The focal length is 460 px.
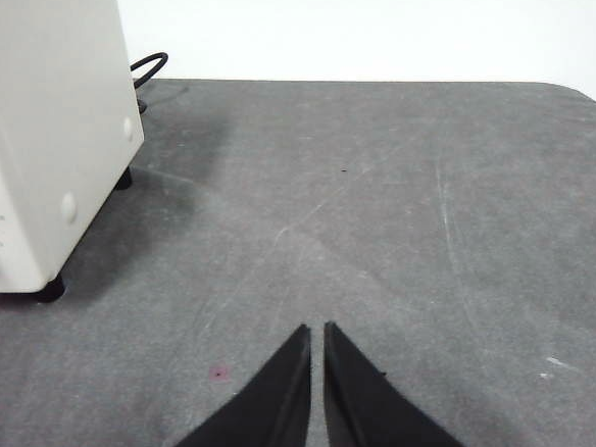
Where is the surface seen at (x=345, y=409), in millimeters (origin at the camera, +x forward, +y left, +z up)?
(83, -9, -34)

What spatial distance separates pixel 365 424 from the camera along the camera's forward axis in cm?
7.4

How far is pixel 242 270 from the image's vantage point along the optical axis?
322mm

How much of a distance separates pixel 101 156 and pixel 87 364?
148 mm

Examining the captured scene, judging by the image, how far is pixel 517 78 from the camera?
0.69 meters

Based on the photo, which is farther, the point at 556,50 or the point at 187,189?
the point at 556,50

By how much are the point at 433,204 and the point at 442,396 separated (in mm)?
196

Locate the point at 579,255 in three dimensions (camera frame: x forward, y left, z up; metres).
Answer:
(0.340, -0.211, -0.024)

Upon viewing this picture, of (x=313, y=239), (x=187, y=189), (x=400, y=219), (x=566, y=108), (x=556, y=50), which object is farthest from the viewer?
(x=556, y=50)

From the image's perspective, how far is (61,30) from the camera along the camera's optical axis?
10.80 inches

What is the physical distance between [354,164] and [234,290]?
8.31 inches

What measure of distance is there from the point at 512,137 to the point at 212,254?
382 millimetres

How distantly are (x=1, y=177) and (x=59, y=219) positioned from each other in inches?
2.06

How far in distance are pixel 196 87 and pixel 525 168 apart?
441 mm

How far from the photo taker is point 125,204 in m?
0.39

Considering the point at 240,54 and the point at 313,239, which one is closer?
the point at 313,239

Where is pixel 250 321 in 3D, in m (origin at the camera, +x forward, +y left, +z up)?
(0.282, 0.029, -0.060)

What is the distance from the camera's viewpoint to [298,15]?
25.16 inches

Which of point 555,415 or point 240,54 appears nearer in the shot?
point 555,415

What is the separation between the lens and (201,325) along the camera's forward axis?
0.917 feet

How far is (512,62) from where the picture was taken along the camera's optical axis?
67.2 centimetres

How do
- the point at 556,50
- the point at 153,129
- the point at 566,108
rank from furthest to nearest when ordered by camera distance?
1. the point at 556,50
2. the point at 566,108
3. the point at 153,129

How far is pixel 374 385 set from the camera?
0.09 meters
